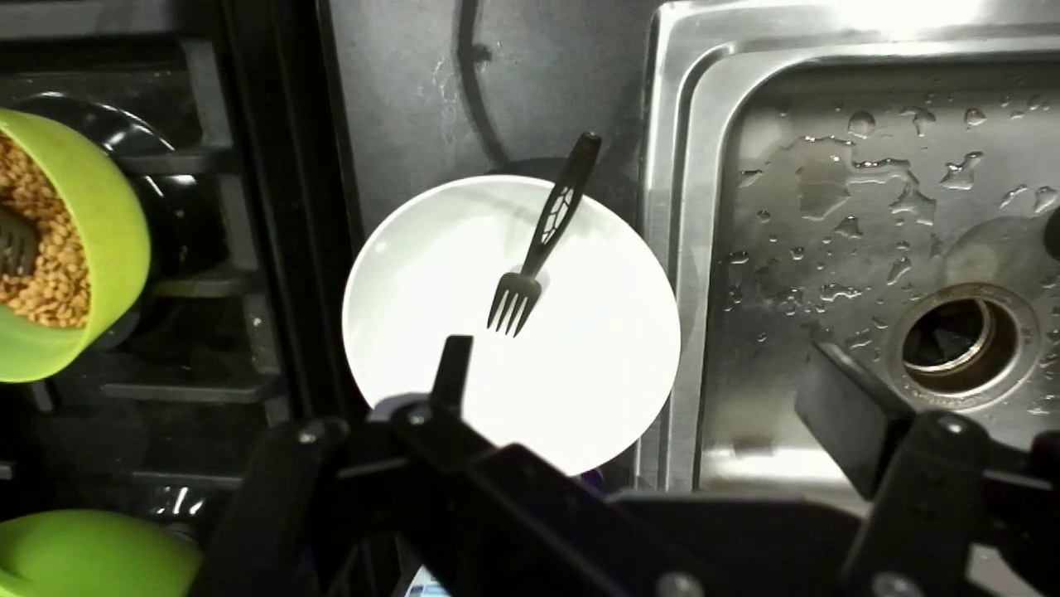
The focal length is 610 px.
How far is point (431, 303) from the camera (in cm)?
34.3
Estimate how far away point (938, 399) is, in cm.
53.5
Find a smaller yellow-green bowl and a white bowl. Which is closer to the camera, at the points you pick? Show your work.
Smaller yellow-green bowl: at (116, 233), depth ≈ 25.2 cm
White bowl: at (605, 332), depth ≈ 35.0 cm
Comparison: 25.2 < 35.0
Closer to the camera: smaller yellow-green bowl
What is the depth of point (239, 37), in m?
0.281
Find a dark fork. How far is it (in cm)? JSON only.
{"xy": [547, 227], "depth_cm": 30.2}
